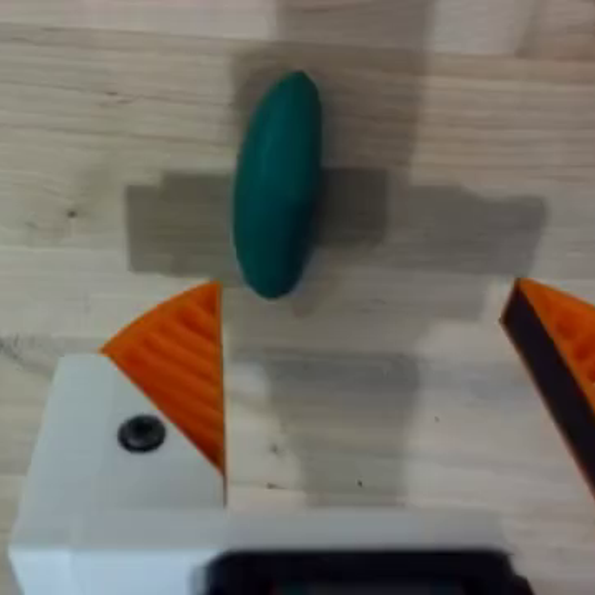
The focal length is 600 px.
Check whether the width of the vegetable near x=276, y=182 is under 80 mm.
yes
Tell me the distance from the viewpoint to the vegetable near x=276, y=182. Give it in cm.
22.9 cm, roughly.
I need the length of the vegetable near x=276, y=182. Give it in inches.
It's about 3.5 in long.
